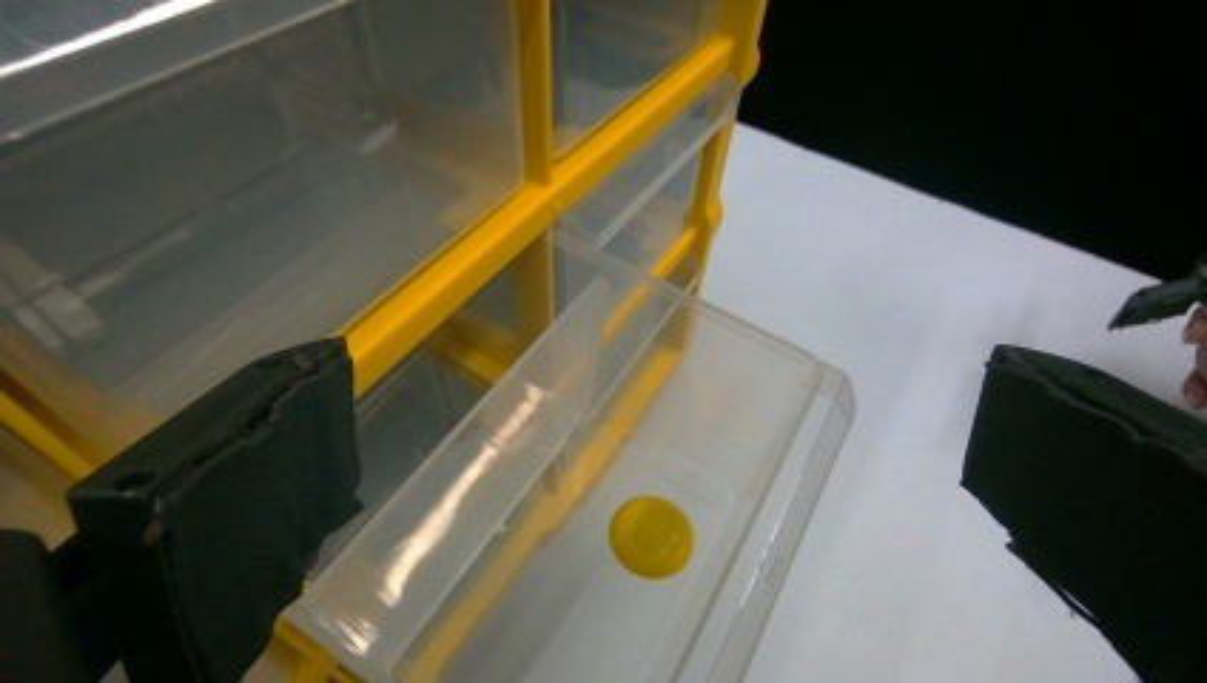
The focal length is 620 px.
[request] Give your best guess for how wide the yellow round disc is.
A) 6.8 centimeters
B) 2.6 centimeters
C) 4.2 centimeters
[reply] B)
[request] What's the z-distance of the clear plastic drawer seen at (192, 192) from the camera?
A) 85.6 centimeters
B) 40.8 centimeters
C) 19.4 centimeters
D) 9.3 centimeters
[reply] D)
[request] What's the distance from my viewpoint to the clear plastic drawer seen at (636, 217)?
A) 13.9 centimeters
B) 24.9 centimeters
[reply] B)
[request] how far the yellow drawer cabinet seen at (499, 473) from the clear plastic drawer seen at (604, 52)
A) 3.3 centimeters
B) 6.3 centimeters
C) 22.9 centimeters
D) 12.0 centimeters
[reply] D)
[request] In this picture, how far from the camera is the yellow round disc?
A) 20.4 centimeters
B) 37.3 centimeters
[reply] A)
